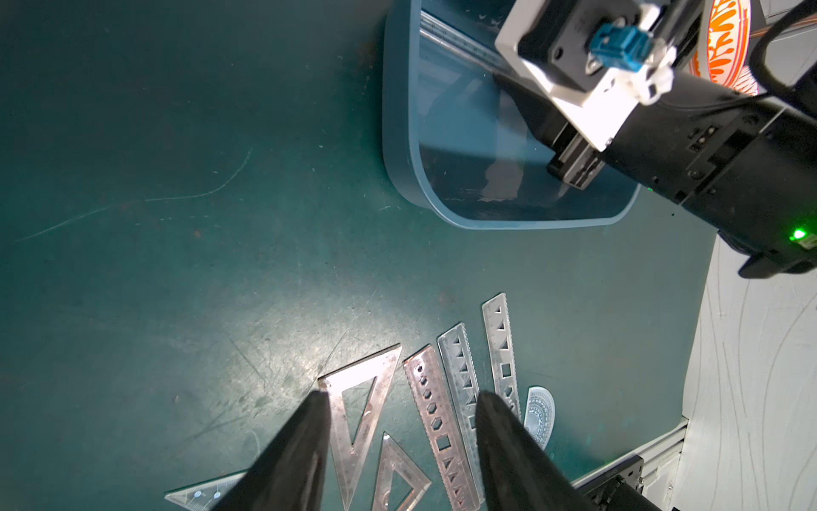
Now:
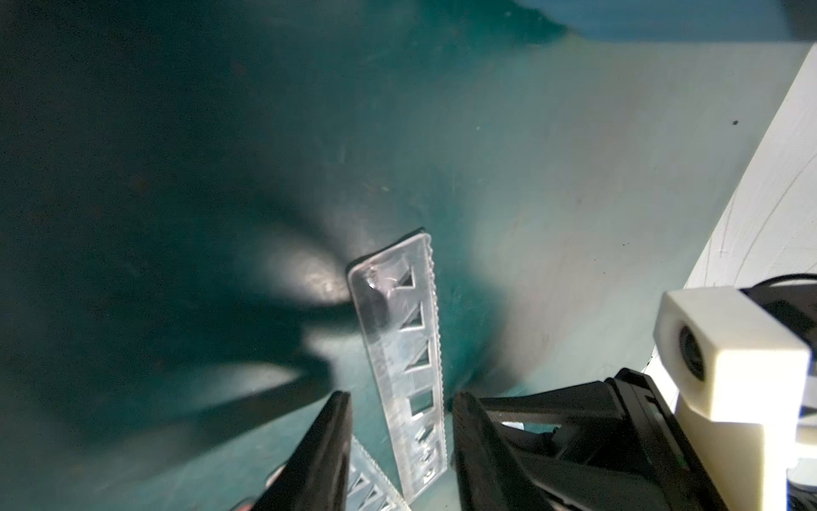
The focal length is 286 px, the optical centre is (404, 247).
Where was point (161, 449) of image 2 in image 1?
[419, 305]
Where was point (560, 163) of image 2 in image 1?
[547, 229]
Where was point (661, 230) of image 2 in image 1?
[634, 278]
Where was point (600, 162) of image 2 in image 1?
[569, 230]
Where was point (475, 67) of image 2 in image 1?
[509, 197]
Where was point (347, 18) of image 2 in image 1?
[477, 188]
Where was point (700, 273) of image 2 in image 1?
[706, 332]
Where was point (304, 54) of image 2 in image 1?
[468, 197]
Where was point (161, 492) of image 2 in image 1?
[414, 323]
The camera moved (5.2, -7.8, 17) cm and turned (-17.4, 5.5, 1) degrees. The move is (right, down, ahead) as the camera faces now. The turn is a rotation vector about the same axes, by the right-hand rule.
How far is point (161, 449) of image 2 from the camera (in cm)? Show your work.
Same point in image 1: (419, 305)
Lens distortion: small, but non-square pixels can throw off triangulation
Depth ~ 7.4 cm
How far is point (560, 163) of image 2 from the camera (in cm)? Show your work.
Same point in image 1: (547, 229)
Lens distortion: small
Corrected for the turn = (547, 229) rotated by (17.4, -5.5, -1) degrees = (521, 138)
Parallax in x = 521 - 560 = -39 px
Pixels from centre = 521 - 404 = 117 px
Depth = (focal length * move right - pixels from centre * move ahead) / parallax = (286 * 5.2 - 117 * 17) / (-39) = (1487.2 - 1989) / (-39) = -501.8 / (-39) = 12.9 cm
